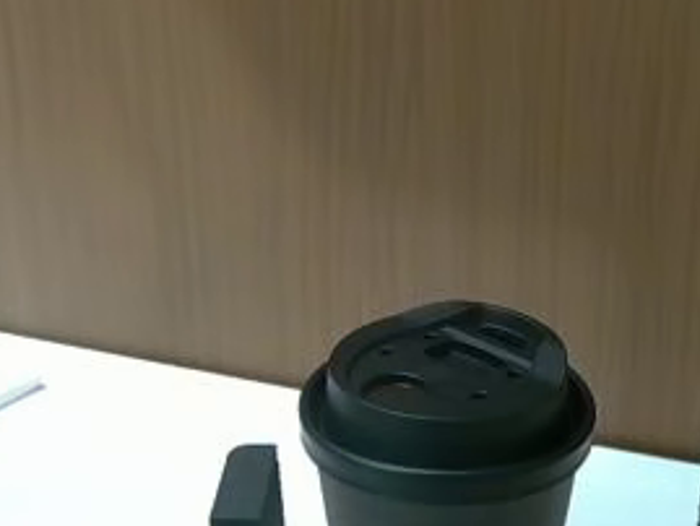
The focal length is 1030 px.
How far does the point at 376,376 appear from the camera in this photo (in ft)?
0.983

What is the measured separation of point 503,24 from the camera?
1.321 ft

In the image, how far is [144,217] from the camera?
507 mm

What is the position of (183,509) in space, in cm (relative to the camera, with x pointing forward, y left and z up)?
(42.4, 6.7, -10.0)

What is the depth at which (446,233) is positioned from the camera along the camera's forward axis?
448 millimetres

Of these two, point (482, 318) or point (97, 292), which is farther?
point (97, 292)

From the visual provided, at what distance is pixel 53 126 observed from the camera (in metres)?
0.507

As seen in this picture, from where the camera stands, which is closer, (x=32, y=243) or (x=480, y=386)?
(x=480, y=386)

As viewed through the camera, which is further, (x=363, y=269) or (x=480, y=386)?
(x=363, y=269)

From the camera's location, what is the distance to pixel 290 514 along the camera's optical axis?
41.8 cm

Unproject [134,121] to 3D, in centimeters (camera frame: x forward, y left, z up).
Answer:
(48.8, 10.1, 6.7)

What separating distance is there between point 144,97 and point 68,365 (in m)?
0.149

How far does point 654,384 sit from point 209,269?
0.217 meters

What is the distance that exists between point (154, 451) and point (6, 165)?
0.172 metres

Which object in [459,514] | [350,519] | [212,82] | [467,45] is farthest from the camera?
[212,82]

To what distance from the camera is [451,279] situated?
456mm

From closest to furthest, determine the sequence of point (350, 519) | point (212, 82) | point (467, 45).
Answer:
point (350, 519), point (467, 45), point (212, 82)

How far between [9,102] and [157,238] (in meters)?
0.098

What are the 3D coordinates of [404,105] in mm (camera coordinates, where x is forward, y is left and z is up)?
(432, -24, 67)

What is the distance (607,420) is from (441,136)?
0.483 feet

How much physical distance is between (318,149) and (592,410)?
20.5 cm

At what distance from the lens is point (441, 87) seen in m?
0.423

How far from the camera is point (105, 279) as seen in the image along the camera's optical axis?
532 millimetres
